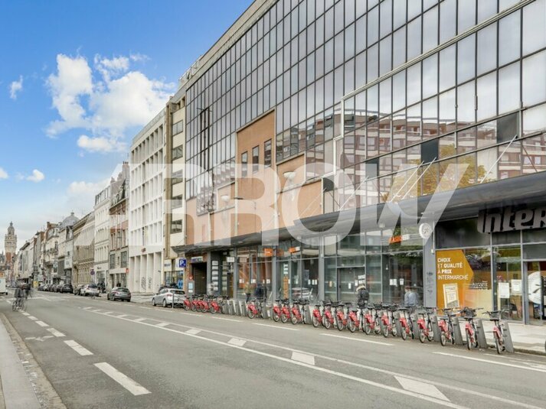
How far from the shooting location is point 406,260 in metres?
25.6

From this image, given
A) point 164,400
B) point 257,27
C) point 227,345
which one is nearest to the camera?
point 164,400

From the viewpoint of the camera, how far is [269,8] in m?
39.9

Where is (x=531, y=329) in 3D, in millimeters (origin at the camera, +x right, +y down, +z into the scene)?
(8204, 3981, 18409)

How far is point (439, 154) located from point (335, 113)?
29.2ft

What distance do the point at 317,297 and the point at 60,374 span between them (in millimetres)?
22869

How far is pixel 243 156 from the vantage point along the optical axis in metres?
43.7

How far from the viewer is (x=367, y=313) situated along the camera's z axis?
60.0 ft

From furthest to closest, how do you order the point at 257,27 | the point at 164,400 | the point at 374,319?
the point at 257,27, the point at 374,319, the point at 164,400

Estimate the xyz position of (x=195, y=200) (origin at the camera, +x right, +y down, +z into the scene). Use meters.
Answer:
(-7.28, -0.36, 54.49)

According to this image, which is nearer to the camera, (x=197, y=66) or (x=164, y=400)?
(x=164, y=400)

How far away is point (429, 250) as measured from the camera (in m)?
24.2

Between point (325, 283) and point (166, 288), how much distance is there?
550 inches

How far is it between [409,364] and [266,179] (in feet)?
94.4

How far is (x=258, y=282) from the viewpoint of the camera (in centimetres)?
3981

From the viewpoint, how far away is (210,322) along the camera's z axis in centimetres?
2291

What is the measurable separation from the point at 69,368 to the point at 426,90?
741 inches

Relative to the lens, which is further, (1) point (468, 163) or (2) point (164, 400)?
(1) point (468, 163)

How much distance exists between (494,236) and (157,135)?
170ft

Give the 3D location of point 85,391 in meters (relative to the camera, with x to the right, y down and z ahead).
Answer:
(-2.84, 2.84, 8.76)

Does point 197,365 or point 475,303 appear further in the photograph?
point 475,303

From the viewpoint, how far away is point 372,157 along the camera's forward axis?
2801cm

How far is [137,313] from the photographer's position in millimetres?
29740
